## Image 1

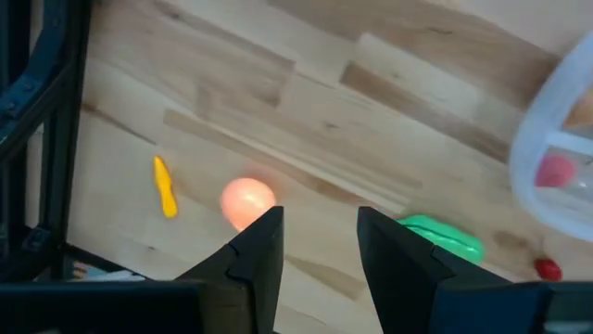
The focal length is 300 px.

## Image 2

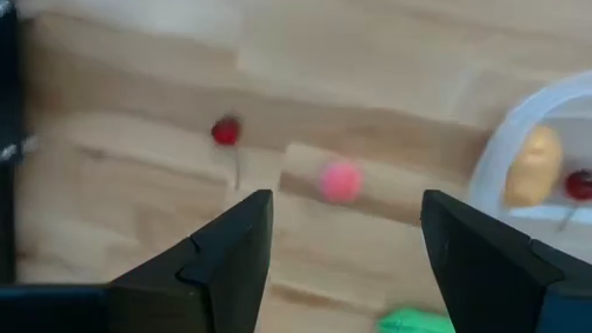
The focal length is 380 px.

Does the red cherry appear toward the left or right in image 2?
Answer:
Right.
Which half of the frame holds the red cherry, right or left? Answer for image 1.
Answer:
Right.
